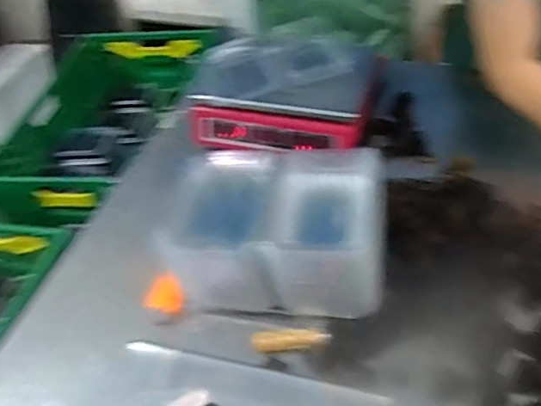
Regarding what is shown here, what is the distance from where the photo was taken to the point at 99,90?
138.4cm

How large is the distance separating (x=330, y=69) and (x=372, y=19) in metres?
0.915

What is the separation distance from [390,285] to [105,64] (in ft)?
3.418

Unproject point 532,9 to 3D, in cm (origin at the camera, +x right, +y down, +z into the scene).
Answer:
(37.7, -27.9, 68.4)

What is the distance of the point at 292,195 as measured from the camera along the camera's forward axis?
0.667 metres

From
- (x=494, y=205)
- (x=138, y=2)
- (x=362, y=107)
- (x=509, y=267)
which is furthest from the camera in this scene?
(x=138, y=2)

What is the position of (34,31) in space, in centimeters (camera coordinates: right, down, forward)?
(-104.4, -76.3, 225.5)

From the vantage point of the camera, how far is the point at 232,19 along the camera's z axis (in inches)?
80.70

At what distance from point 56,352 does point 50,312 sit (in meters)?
0.060

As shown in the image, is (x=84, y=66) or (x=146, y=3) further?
(x=146, y=3)

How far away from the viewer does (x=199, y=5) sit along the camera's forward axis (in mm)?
2028

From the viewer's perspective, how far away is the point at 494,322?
0.602m

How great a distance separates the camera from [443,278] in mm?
654

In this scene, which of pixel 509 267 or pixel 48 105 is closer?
pixel 509 267

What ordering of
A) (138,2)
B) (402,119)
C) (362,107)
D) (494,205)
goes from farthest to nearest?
1. (138,2)
2. (402,119)
3. (362,107)
4. (494,205)

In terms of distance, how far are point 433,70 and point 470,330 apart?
624mm

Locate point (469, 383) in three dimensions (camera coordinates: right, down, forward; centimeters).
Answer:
(23.5, 21.3, 56.8)

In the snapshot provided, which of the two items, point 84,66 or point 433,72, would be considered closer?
point 433,72

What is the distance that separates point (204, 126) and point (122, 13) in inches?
53.91

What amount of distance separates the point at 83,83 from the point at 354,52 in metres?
0.779

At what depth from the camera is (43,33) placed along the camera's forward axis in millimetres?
2245

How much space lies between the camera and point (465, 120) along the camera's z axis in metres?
1.038

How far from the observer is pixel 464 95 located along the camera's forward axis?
102.8 centimetres
